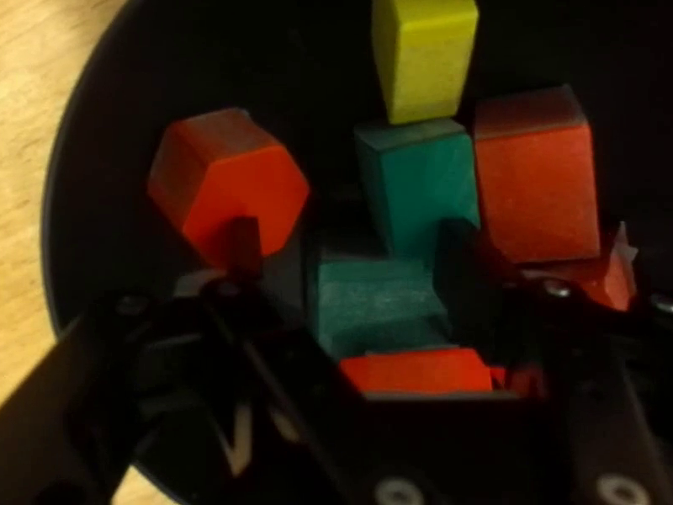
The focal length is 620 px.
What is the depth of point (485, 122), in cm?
17.0
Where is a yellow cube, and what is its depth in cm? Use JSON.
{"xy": [424, 1], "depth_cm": 14.3}
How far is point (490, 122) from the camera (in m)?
0.169
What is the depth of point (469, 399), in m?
0.096
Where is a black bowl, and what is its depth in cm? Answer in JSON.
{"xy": [629, 11], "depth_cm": 15.4}
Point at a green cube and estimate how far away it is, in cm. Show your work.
Position in the image: (416, 156)
Edges: (412, 123), (425, 260)
Size in pixels = √((425 - 412)² + (260 - 123)²) = 138 px
True size ≈ 3.7 cm
Depth = focal length × true size / size in pixels = 620 × 3.7 / 138 = 16.6 cm
